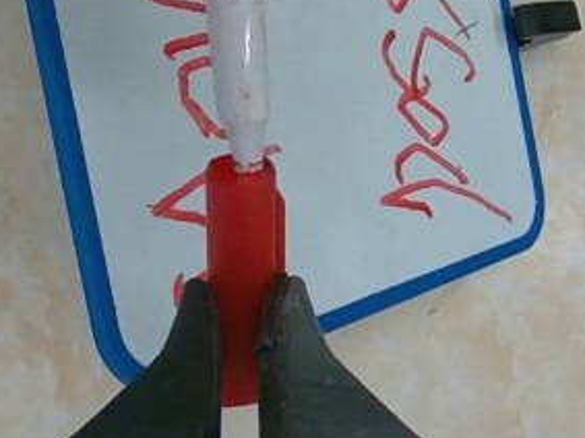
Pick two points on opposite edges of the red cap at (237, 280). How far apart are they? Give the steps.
Physical size ≈ 1.1 cm
Opposite edges: (205, 280), (273, 280)
Size in the image = 273 - 205 = 68 px
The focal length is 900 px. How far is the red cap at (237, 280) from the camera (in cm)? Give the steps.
Depth = focal length * physical size / size in the image = 900 * 1.1 / 68 = 14.6 cm
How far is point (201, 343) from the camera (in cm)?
11.2
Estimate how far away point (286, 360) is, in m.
0.106
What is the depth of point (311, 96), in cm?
27.5
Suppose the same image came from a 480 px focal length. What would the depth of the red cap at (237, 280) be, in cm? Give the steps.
Depth = focal length * physical size / size in the image = 480 * 1.1 / 68 = 7.8 cm
